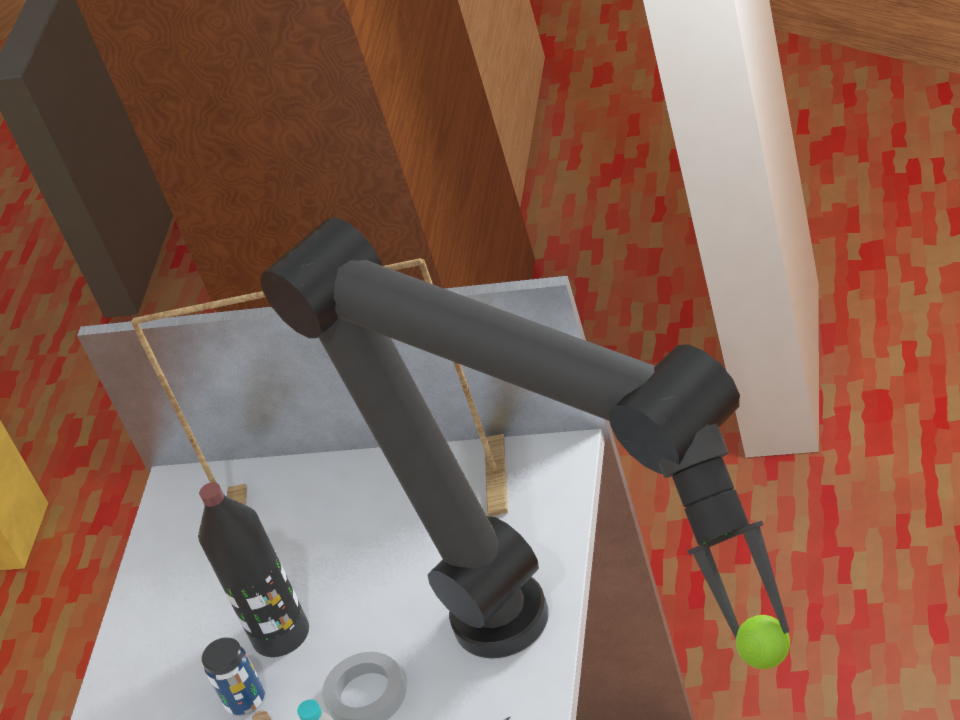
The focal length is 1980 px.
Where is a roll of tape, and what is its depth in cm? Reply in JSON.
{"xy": [355, 670], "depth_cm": 277.6}
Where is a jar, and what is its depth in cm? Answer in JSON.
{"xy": [232, 676], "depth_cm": 272.5}
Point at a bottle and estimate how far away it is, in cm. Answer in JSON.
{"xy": [251, 574], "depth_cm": 273.1}
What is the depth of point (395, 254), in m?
3.741
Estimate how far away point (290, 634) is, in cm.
283.0
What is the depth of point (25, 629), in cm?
412.1
